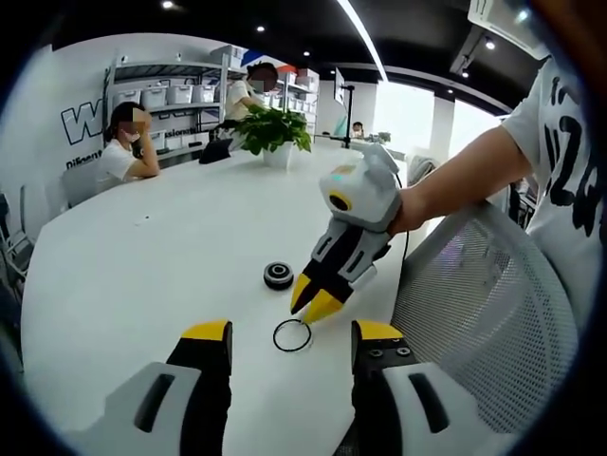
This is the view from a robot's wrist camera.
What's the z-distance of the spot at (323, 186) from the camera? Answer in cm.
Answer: 19.8 cm
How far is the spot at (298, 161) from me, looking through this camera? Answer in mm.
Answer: 1034 mm
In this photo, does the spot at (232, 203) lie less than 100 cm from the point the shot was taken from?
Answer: yes
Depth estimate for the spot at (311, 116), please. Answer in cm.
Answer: 390.2 cm
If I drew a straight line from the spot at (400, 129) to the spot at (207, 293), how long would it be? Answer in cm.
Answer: 538.1 cm
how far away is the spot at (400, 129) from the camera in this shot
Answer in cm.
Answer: 412.3 cm
